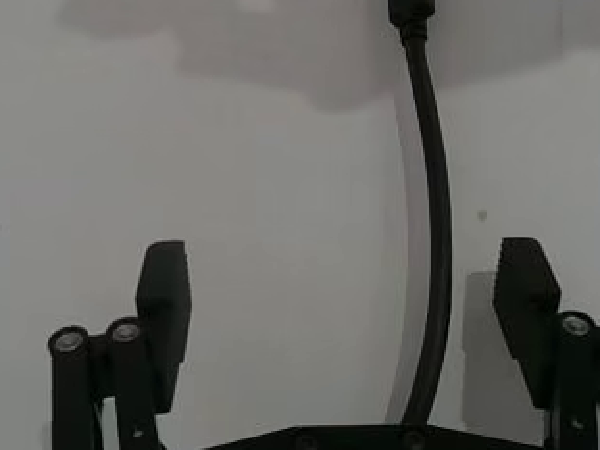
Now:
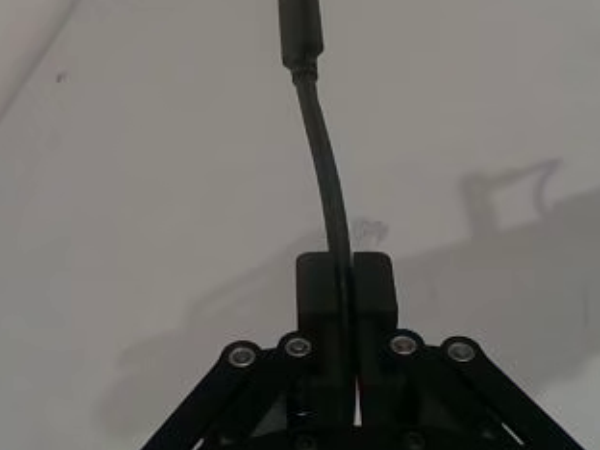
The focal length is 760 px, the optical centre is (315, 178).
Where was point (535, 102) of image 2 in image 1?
out of view
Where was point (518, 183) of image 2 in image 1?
out of view
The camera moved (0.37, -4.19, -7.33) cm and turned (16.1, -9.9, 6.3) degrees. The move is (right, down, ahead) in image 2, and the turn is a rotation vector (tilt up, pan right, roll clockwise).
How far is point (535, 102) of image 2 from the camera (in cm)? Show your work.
Same point in image 1: out of view, so can't triangulate
Estimated depth ≈ 35.2 cm
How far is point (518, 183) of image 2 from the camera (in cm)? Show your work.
Same point in image 1: out of view, so can't triangulate
Estimated depth ≈ 32.6 cm
